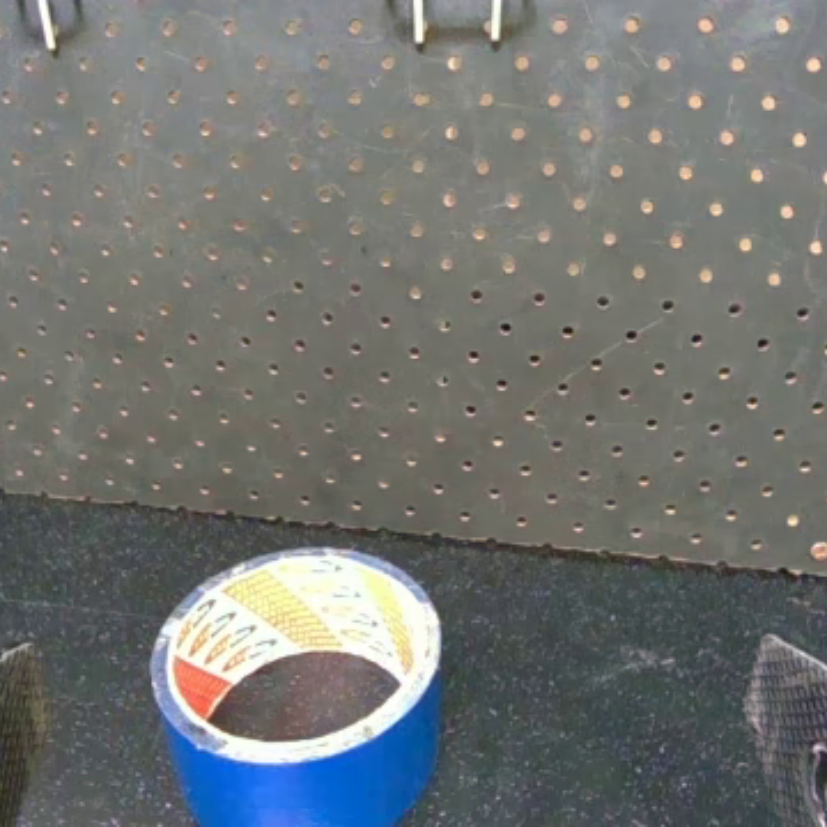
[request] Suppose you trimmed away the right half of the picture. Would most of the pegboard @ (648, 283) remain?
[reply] No.
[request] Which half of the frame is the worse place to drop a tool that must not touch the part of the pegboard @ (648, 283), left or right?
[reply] Right.
